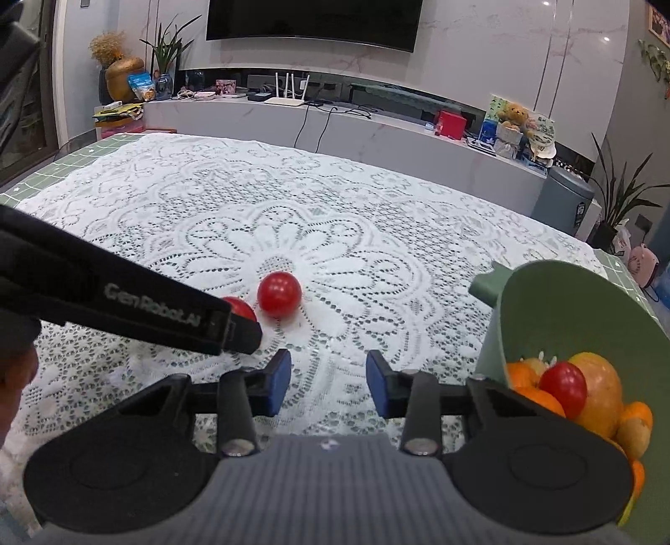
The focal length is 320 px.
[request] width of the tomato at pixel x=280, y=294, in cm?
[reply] approx. 2.9 centimeters
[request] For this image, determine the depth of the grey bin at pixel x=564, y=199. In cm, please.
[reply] approx. 103.7 centimeters
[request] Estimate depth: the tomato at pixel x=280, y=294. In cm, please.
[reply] approx. 19.9 centimeters
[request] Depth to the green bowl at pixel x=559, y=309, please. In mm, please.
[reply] approx. 178 millimeters
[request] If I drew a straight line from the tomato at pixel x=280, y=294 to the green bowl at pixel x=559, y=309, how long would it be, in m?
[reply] approx. 0.195 meters
